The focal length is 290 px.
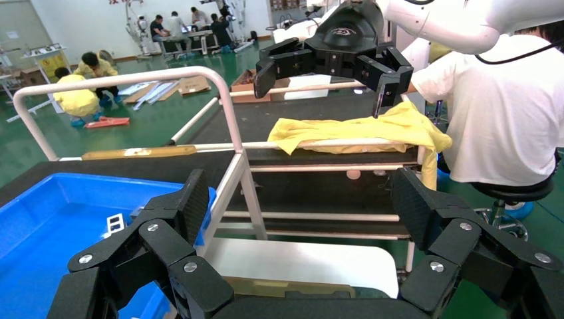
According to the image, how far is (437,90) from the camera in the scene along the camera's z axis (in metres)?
1.34

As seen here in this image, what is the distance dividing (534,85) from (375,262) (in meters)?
0.87

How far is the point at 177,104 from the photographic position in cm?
445.5

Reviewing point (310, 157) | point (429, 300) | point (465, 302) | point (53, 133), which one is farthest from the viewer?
point (53, 133)

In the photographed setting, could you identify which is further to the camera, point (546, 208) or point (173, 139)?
point (546, 208)

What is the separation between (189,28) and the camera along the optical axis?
19.474ft

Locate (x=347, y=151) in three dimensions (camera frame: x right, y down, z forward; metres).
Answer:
(0.256, -0.047, 1.143)

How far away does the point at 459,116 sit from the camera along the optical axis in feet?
3.92

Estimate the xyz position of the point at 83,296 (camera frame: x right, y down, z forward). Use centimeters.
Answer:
(-5.4, 3.6, 7.7)

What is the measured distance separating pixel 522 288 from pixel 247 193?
91.4 centimetres

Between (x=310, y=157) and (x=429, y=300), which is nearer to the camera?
(x=429, y=300)

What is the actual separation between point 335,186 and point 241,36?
5512 mm

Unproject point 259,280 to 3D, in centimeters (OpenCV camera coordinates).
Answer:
(-5.3, 27.5, 67.4)

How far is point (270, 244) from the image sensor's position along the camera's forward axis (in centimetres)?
80.7

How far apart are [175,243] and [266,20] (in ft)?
22.03

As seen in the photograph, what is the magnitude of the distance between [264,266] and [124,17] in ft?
21.86

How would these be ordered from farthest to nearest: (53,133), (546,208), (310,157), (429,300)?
(53,133) > (546,208) > (310,157) > (429,300)

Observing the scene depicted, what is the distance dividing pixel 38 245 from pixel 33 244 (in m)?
0.01

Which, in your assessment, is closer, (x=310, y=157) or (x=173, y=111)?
(x=310, y=157)

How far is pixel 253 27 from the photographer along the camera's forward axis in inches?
240.86

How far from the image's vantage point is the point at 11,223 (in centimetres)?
51.2

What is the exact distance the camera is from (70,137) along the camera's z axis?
364.1 centimetres

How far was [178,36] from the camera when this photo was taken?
5.87 metres
